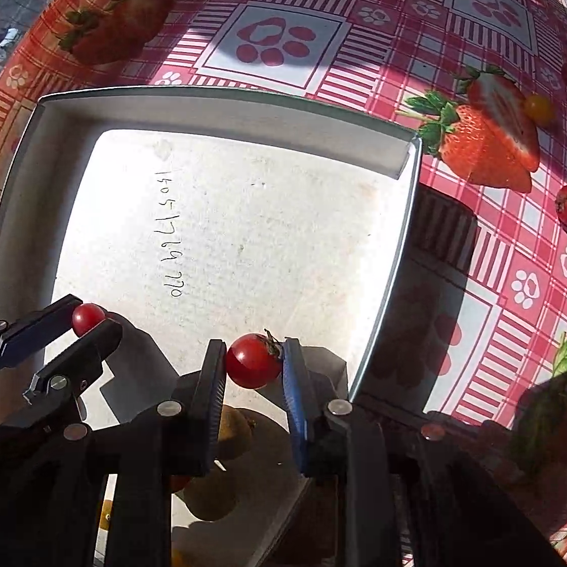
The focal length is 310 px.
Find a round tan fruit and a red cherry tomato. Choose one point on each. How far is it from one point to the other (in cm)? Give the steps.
Round tan fruit: pixel (234, 440), depth ≈ 11.3 cm
Red cherry tomato: pixel (254, 355), depth ≈ 11.5 cm
Gap in the image plane ≈ 3.7 cm
Depth gap = 11.5 − 11.3 = 0.2 cm
Total distance = √(gap in the image plane² + depth gap²) = √(3.7² + 0.2²) = 3.7 cm
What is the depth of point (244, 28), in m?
0.149
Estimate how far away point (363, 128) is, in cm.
9.9
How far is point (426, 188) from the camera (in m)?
0.122
